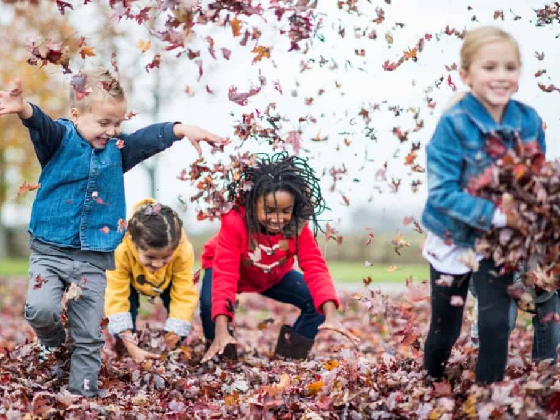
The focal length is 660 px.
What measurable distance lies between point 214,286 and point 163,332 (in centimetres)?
92

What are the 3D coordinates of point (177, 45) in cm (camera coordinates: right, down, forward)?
(-52, -84, 339)

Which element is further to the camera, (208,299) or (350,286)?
(350,286)

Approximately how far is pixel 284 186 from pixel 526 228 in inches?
85.6

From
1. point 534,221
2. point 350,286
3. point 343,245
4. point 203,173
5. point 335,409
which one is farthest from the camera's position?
point 343,245

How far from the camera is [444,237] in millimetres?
2960

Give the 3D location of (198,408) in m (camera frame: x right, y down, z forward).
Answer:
(-0.45, 1.09, 3.65)

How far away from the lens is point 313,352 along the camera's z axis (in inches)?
249

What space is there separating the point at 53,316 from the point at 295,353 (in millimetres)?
2144

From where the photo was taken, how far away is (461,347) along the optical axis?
4.51 metres

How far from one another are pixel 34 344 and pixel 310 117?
2.49m

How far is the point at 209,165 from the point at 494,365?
8.09ft

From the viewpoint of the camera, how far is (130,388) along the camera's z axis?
14.0ft

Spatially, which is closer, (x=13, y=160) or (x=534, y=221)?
(x=534, y=221)

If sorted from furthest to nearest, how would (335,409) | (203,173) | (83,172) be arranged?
(203,173)
(83,172)
(335,409)

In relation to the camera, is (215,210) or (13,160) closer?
(215,210)

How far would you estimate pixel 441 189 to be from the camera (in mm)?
2861

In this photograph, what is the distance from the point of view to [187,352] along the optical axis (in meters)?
5.00

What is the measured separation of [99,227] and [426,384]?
2084mm

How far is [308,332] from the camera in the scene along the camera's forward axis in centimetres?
535

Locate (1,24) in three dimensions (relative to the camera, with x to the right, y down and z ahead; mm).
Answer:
(-8602, -5735, 20490)

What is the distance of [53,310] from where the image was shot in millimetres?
3809

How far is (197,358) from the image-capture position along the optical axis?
520cm
